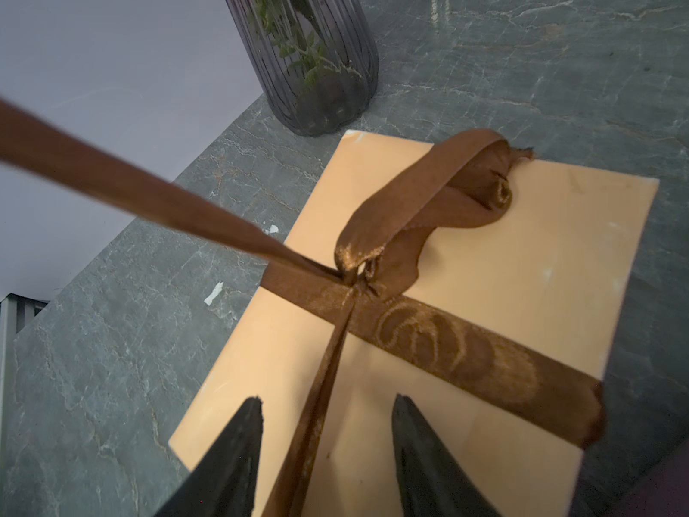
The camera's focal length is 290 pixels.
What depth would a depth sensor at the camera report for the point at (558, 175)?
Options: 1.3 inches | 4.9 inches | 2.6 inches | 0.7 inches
4.9 inches
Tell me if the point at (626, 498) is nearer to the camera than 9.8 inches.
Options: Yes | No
Yes
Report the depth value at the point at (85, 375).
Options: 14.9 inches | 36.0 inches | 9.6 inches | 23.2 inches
9.6 inches
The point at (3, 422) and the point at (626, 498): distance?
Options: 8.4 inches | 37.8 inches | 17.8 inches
17.8 inches
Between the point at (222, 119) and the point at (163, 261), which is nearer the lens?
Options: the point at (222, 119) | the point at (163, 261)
the point at (163, 261)
